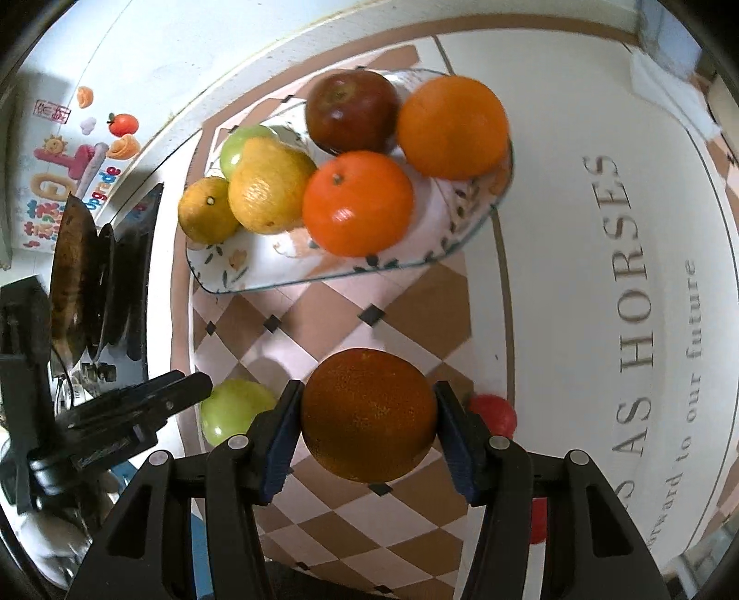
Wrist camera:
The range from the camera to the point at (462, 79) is 10.2 centimetres.
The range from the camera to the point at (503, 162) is 12.6 centimetres.
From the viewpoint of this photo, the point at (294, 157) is 14.9 centimetres away.
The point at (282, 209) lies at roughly 15.5 centimetres from the camera.
